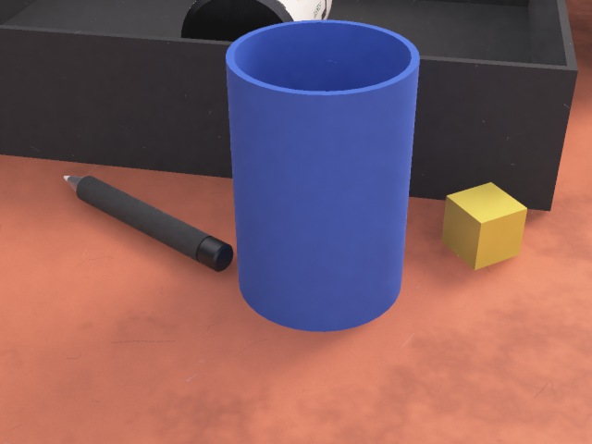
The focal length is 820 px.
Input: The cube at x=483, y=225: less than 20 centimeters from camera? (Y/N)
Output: N
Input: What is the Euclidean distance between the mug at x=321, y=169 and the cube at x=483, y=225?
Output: approx 9.8 centimeters
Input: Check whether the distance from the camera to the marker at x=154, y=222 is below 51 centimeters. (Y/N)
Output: Y
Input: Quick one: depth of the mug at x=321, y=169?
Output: Close to 29.3 centimeters.
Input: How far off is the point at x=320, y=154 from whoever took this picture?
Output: The camera is 29.0 centimeters from the point at x=320, y=154.
